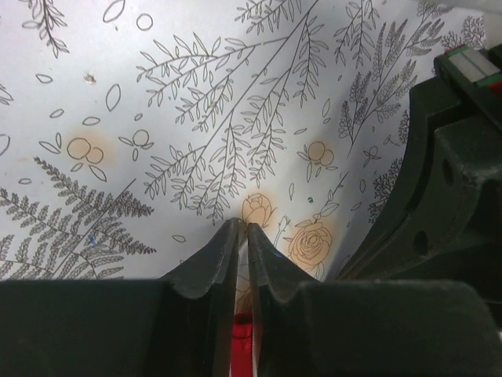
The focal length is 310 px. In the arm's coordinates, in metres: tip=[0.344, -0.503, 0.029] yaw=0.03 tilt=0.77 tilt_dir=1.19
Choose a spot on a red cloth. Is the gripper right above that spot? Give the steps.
Red cloth: at (241, 365)
Where the gripper would land: (239, 226)
Error right in the picture ≈ -0.001 m
Error up in the picture ≈ -0.075 m
Picture right, in the arm's axes = (cos(yaw), sin(yaw)) = (cos(0.03), sin(0.03)) = (1.000, 0.030)
Picture up, in the arm's axes = (-sin(yaw), cos(yaw)) = (-0.030, 1.000)
Move = error right × picture right + error up × picture up = -0.001 × (1.000, 0.030) + (-0.075) × (-0.030, 1.000) = (0.001, -0.075) m
Goal = tip + move = (0.344, -0.503) + (0.001, -0.075) = (0.345, -0.578) m
Length of the move = √(0.001² + (-0.075)²) = 0.075 m
Lined up (within 0.02 m)? 0.075 ≥ 0.02, so no
